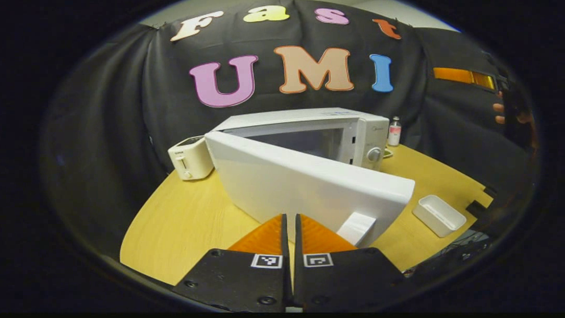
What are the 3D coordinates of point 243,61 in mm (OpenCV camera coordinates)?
(-163, -448, 562)

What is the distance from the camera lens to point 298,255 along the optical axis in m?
0.080

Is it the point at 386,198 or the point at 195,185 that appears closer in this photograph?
the point at 386,198

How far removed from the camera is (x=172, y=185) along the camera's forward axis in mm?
549

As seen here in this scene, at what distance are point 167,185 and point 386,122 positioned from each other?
2.524 ft

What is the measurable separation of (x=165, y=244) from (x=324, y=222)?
0.381 meters

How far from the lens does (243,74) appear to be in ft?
1.942

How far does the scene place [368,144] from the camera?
354mm

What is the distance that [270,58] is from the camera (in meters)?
0.568

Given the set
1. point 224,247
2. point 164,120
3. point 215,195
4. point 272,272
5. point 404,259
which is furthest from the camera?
point 164,120

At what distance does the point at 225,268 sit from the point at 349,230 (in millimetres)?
108

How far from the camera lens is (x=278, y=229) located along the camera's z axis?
4.54 inches

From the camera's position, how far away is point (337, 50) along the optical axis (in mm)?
568

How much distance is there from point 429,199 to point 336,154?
0.986 feet

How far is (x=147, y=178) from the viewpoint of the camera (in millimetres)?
630

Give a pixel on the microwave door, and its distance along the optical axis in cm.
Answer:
[311, 187], 16.0 cm

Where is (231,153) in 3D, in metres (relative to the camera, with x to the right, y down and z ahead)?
(-0.079, -0.009, 0.249)

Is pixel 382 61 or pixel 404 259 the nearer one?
pixel 404 259
